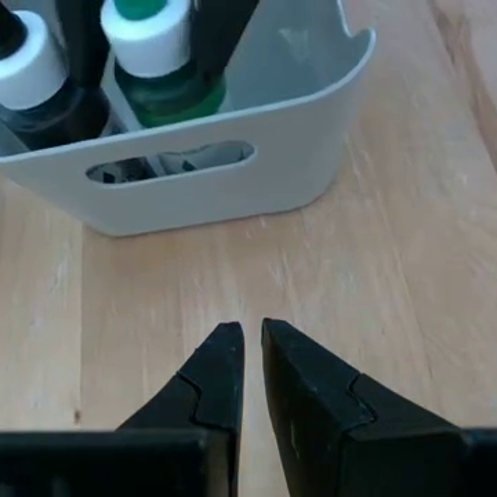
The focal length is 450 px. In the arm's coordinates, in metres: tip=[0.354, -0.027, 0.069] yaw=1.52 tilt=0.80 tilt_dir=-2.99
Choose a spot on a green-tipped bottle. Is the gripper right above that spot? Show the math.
Green-tipped bottle: pixel (162, 55)
Where the gripper would land: (269, 377)
Gap right in the image ≈ -0.018 m
Gap up in the image ≈ 0.070 m
Image right, in the arm's axes = (cos(yaw), sin(yaw)) = (cos(1.52), sin(1.52)) = (0.051, 0.999)
Image up, in the arm's axes = (-sin(yaw), cos(yaw)) = (-0.999, 0.051)
Move = gap right × image right + gap up × image up = -0.018 × (0.051, 0.999) + 0.070 × (-0.999, 0.051) = (-0.071, -0.014) m
New position = tip + move = (0.354, -0.027) + (-0.071, -0.014) = (0.283, -0.041) m
Distance to move = √((-0.071)² + (-0.014)²) = 0.072 m
Lined up (within 0.02 m)? 0.072 ≥ 0.02, so no
